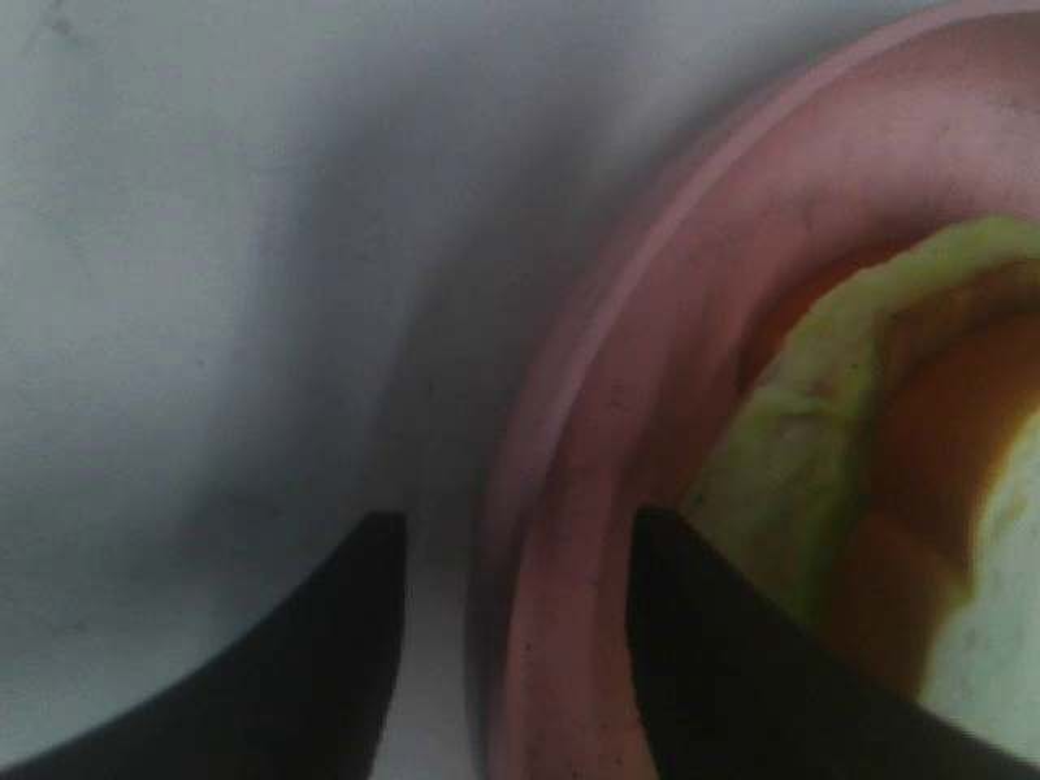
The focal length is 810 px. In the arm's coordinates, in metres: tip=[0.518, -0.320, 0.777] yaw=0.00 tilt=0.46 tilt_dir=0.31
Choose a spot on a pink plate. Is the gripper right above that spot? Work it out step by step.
Pink plate: at (904, 137)
Spot straight below the gripper: (465, 514)
Offset right in the picture ~ 0.086 m
Offset up in the picture ~ 0.064 m
Picture right, in the arm's axes = (cos(yaw), sin(yaw)) = (cos(0.00), sin(0.00)) = (1.000, 0.000)
Picture up, in the arm's axes = (-sin(yaw), cos(yaw)) = (0.000, 1.000)
Move = offset right * picture right + offset up * picture up = 0.086 * (1.000, 0.000) + 0.064 * (0.000, 1.000) = (0.086, 0.064) m
New position = tip + move = (0.518, -0.320) + (0.086, 0.064) = (0.604, -0.256) m
Length of the move = sqrt(0.086**2 + 0.064**2) = 0.107 m
Lined up (within 0.02 m)? 0.107 >= 0.02, so no
